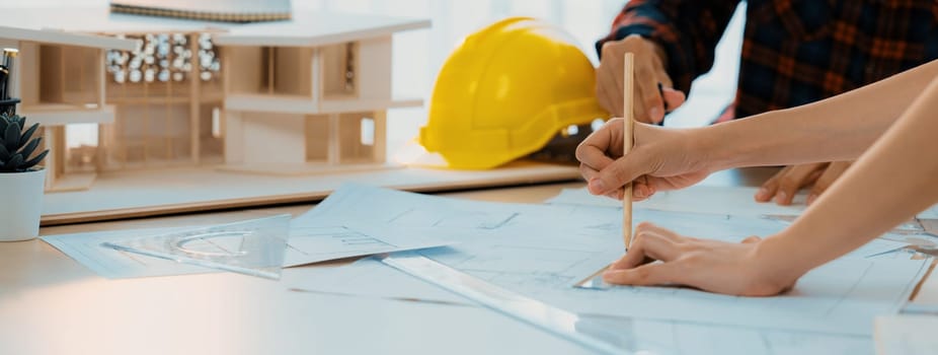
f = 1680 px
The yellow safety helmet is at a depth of two hundred eight centimetres.
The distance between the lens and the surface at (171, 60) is one hundred ninety-nine centimetres.
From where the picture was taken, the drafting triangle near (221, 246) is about one hundred fifty-three centimetres away.
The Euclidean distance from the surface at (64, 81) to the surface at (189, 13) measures twenty-two centimetres.
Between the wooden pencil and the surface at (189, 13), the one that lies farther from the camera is the surface at (189, 13).
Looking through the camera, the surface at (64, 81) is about one hundred eighty-eight centimetres away.
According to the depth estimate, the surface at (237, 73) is two hundred four centimetres from the camera.
